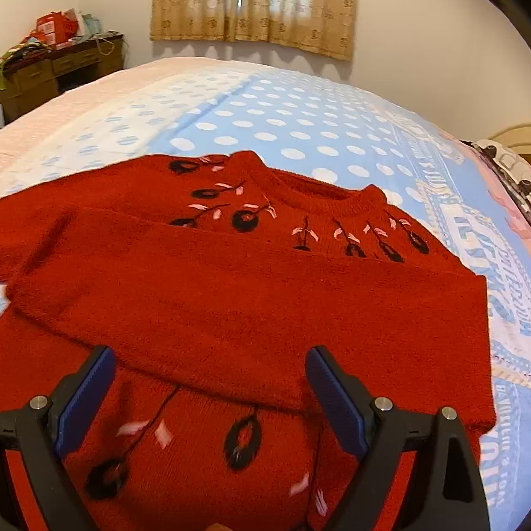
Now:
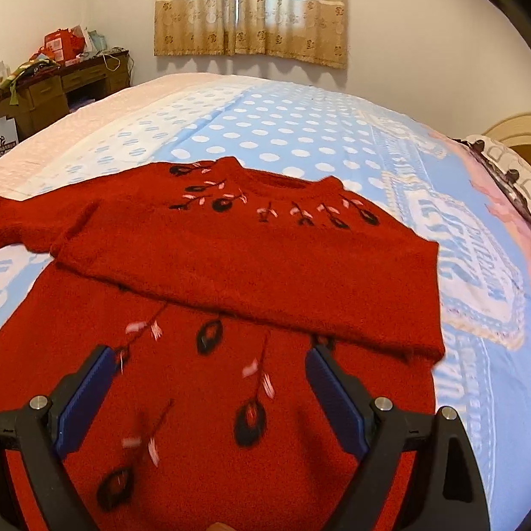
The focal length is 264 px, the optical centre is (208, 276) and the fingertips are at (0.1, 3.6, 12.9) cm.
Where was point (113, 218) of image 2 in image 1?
[93, 238]
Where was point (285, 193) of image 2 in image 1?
[322, 206]
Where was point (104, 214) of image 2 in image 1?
[81, 232]
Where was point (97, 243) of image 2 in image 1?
[71, 278]
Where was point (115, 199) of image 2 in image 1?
[97, 208]
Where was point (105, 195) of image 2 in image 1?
[86, 199]
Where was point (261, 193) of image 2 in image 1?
[293, 204]
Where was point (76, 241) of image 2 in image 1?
[42, 272]
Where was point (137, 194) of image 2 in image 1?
[127, 199]
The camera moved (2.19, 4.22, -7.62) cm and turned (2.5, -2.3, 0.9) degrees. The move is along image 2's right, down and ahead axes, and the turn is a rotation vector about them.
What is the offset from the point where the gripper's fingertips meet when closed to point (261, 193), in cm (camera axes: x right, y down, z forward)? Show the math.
In image 1: (293, 204)
Lens distortion: small
With the camera's turn undone = (293, 204) rotated by (-2.5, 2.3, -0.9) degrees = (303, 214)
Parallax in x = 303 - 261 = 42 px
Pixels from centre = 303 - 208 = 95 px
Depth = (focal length · move right - pixels from centre · move ahead) / parallax = (264 · 2.19 - 95 · (-7.62)) / 42 = (578.16 - (-723.9)) / 42 = 1302.06 / 42 = 31.0 cm
Right of the camera ≈ 6.5 cm
Down from the camera ≈ -10.2 cm
Offset = (right, down, depth) - fingertips = (6.5, -10.2, 31.0) - (0.1, 3.6, 12.9) = (6.4, -13.8, 18.1) cm
Is that point where the fingertips would close? no
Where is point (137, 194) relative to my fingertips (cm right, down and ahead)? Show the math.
In image 1: (127, 199)
Lens distortion: too large to triangulate
Depth ≈ 29.2 cm
Right of the camera ≈ -8.3 cm
Down from the camera ≈ -9.6 cm
Offset = (right, down, depth) - fingertips = (-8.3, -9.6, 29.2) - (0.1, 3.6, 12.9) = (-8.4, -13.2, 16.3) cm
Is that point where the fingertips would close? no
